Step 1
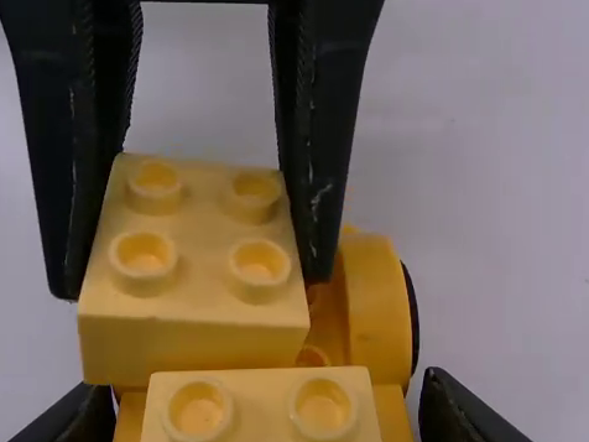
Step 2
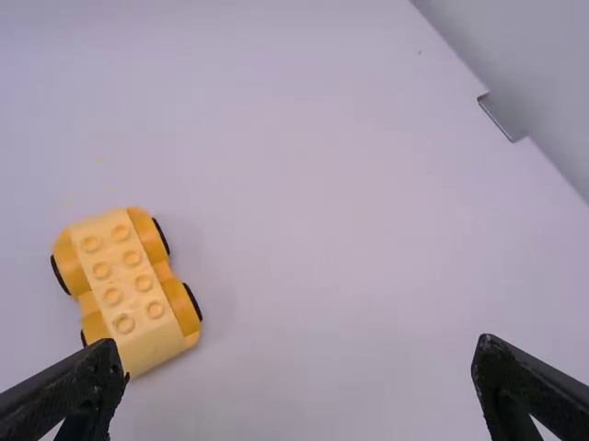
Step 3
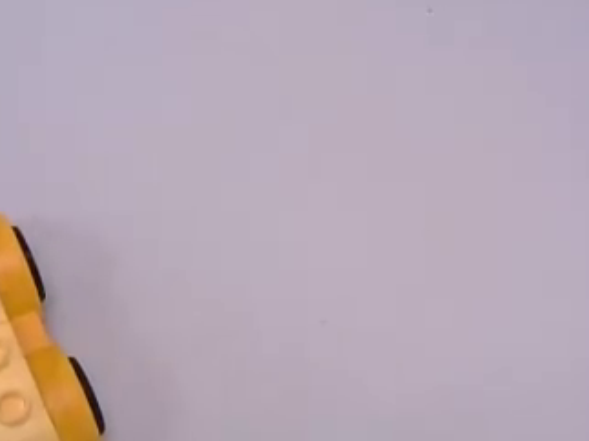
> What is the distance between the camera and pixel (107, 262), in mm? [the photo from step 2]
~188 mm
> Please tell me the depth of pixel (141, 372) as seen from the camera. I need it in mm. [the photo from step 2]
~194 mm
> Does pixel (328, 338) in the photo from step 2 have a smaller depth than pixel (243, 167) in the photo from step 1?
Nope
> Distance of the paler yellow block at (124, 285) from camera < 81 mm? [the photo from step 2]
Nope
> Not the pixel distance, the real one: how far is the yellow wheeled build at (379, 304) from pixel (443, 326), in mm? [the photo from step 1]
~37 mm
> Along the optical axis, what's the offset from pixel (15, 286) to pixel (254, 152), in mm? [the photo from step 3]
~80 mm
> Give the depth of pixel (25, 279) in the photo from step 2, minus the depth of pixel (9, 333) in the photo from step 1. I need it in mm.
91 mm
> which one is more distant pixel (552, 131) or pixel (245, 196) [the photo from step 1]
Pixel (552, 131)
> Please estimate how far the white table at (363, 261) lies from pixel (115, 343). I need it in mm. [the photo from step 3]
~101 mm
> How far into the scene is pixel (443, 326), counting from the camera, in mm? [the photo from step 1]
~119 mm
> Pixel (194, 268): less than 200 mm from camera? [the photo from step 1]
Yep
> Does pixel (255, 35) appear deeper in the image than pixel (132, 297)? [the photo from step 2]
Yep
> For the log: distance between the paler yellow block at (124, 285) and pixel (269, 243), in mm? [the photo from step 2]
~105 mm
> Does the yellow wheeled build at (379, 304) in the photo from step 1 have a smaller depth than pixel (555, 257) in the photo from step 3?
Yep
